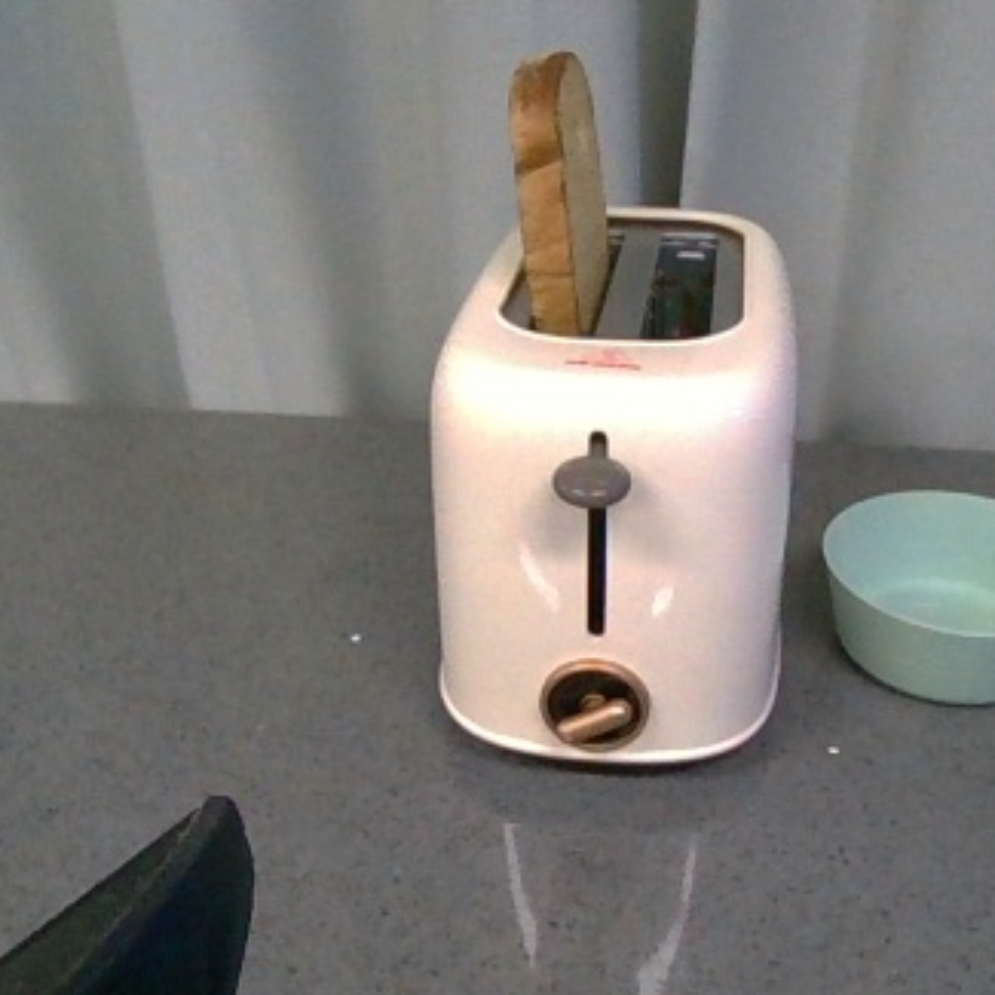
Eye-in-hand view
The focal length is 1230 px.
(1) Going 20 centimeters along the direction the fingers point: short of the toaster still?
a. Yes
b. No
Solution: a
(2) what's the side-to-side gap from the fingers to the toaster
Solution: 0.9 centimeters to the left
